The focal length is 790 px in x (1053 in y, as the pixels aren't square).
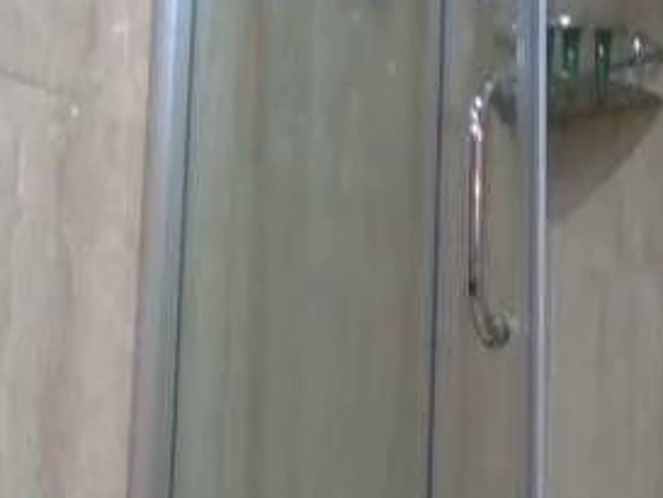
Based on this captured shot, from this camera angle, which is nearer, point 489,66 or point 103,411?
point 489,66

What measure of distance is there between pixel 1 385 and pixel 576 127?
106.2 cm

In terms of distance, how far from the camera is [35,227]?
2.648 ft

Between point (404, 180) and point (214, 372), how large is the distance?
0.288m

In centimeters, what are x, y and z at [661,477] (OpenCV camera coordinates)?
(55.2, 28.3, 124.9)

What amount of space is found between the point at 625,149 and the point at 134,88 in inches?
35.00

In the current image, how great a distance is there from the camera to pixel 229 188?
905mm

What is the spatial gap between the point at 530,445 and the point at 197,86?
0.498 m

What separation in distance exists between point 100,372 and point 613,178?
95.0 cm

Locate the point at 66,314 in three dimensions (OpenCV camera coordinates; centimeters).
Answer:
(-25.7, 5.0, 81.9)

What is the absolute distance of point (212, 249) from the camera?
88.6 cm

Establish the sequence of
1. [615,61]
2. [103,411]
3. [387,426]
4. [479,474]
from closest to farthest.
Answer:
1. [479,474]
2. [387,426]
3. [103,411]
4. [615,61]

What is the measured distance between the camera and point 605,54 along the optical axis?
53.90 inches

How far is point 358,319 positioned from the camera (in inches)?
27.30

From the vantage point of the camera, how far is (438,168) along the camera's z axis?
636 millimetres

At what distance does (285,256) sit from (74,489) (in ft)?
0.912

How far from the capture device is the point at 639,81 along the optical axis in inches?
53.36

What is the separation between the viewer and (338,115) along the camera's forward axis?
0.685 m

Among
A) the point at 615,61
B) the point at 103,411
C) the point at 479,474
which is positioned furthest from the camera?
the point at 615,61

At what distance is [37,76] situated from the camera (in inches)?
32.30

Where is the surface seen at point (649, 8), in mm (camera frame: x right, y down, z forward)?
(572, -323, 1393)

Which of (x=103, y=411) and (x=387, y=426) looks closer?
(x=387, y=426)

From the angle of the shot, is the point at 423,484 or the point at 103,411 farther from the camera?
the point at 103,411
